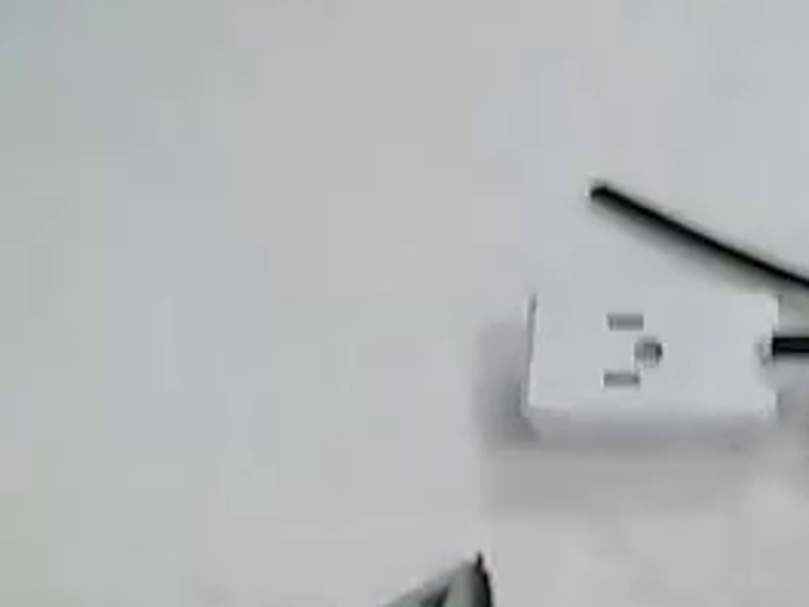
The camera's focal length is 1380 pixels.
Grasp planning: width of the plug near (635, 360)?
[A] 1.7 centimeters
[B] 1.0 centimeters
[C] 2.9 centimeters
C

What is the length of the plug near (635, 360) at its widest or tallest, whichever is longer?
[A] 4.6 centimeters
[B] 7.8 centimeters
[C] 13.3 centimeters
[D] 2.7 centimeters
A

